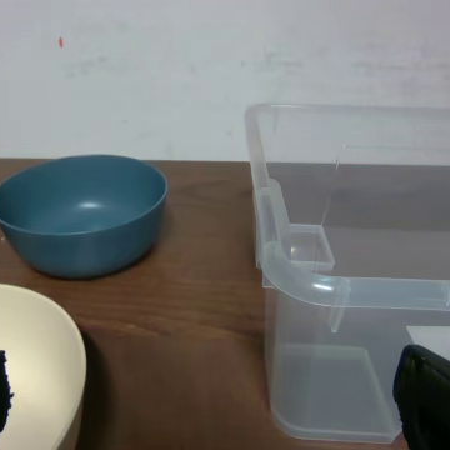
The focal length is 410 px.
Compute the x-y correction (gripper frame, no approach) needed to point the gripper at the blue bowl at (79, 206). Left 13cm, down 11cm.
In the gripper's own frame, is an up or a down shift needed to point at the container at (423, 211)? Down.
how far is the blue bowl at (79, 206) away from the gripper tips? 40cm.
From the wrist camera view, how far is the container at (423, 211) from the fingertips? 41cm.
